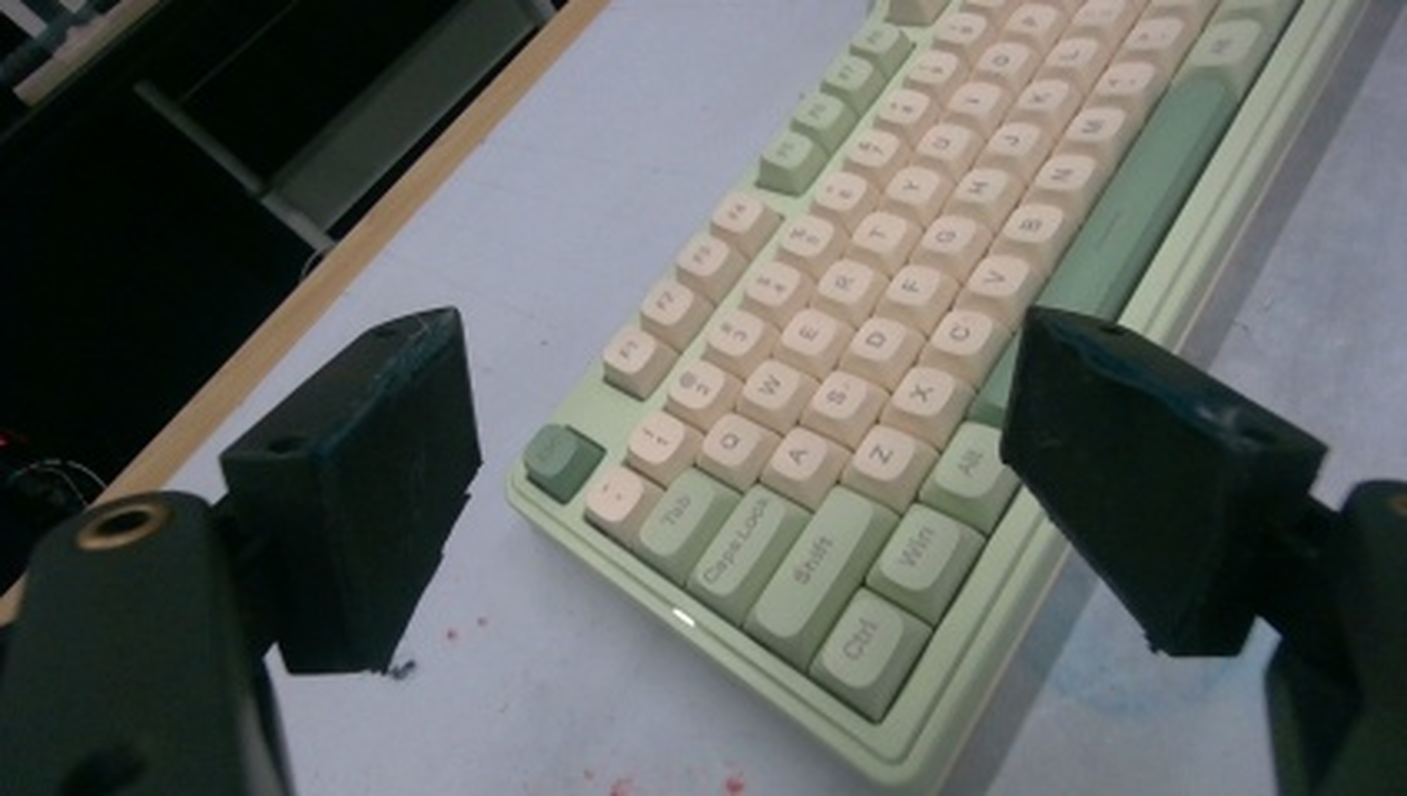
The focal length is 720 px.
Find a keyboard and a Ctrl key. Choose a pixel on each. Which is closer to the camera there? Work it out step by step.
Keyboard: pixel (1023, 154), depth ≈ 20.2 cm
Ctrl key: pixel (861, 664), depth ≈ 14.8 cm
Comparison: 14.8 < 20.2
Answer: Ctrl key
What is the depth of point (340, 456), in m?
0.071
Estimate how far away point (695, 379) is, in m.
0.202
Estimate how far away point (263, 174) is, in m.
1.448
